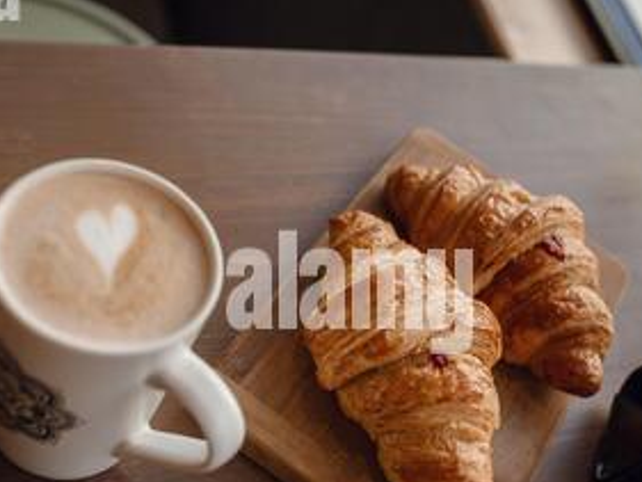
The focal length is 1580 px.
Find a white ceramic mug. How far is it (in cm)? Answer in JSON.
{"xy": [94, 380], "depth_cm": 54.4}
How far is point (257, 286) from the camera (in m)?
0.695
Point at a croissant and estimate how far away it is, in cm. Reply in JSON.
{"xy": [412, 371], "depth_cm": 63.5}
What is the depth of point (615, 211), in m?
0.799
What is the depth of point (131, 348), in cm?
53.6
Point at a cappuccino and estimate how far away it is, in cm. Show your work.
Location: (103, 256)
Opposite edges: (3, 227), (206, 288)
Size in pixels = sqrt((206 - 3)^2 + (288 - 227)^2) = 212 px
True size: about 7.5 cm
Distance = focal length * true size / size in pixels = 1580 * 7.5 / 212 = 55.9 cm
